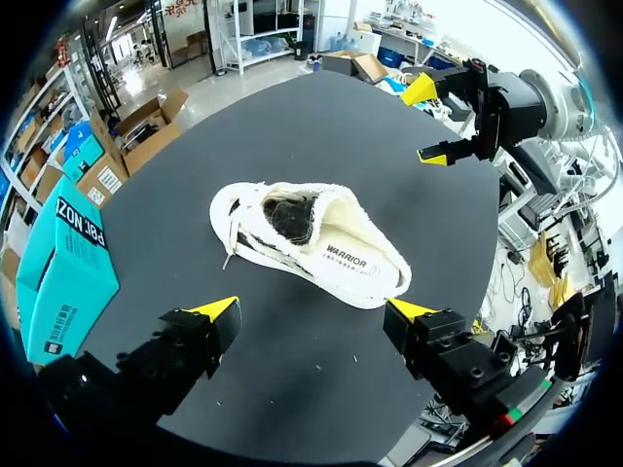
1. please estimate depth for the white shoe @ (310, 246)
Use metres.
~0.163 metres
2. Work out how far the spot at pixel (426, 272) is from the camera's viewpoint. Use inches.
~10.3 inches
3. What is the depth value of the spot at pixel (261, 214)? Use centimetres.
~19.6 centimetres
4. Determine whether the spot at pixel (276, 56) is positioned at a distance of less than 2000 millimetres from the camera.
no
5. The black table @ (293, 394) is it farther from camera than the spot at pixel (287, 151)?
no
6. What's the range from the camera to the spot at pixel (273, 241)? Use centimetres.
~17.2 centimetres
